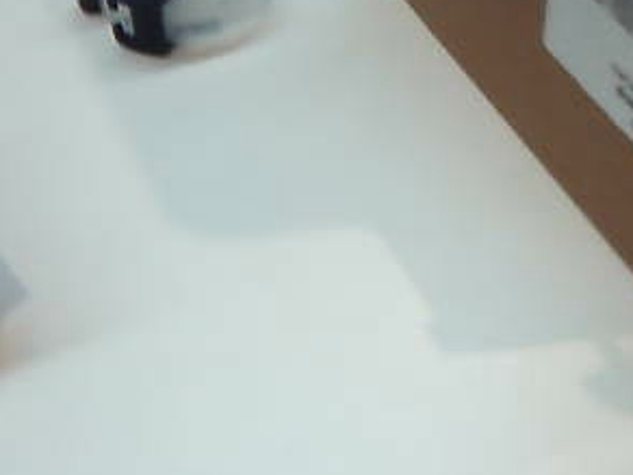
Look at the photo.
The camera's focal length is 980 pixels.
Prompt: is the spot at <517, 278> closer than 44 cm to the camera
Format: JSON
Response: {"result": true}

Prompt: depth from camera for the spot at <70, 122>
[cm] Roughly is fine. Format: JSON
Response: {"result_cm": 29}

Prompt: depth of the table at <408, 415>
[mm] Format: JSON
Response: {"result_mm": 211}

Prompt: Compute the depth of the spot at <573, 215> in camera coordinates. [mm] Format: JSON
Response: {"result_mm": 247}

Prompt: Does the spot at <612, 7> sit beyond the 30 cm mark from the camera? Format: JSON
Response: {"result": false}

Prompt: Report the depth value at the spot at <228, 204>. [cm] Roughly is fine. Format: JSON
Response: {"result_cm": 26}

